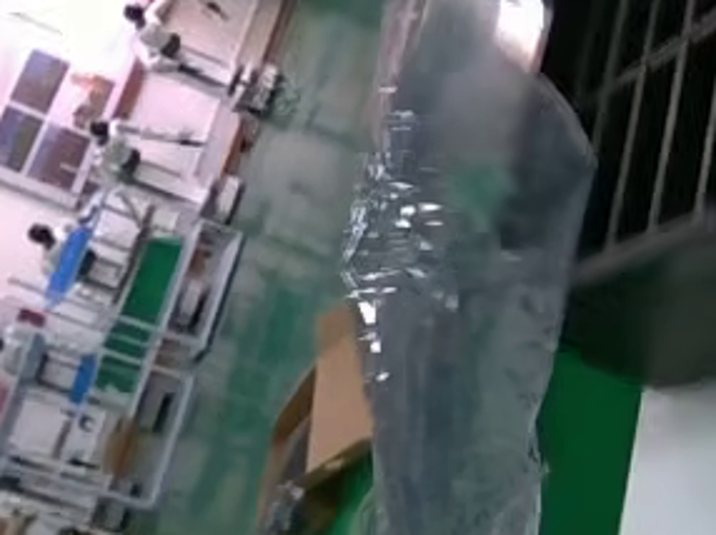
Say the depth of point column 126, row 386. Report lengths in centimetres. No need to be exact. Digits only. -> 663
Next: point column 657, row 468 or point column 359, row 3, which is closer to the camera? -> point column 657, row 468
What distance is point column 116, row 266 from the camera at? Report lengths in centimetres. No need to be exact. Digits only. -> 695
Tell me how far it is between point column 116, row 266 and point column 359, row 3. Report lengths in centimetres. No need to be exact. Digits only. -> 248
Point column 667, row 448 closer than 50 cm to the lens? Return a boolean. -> false
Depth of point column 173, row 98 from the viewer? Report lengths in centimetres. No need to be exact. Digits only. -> 814
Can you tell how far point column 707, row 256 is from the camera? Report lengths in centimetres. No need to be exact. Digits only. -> 45
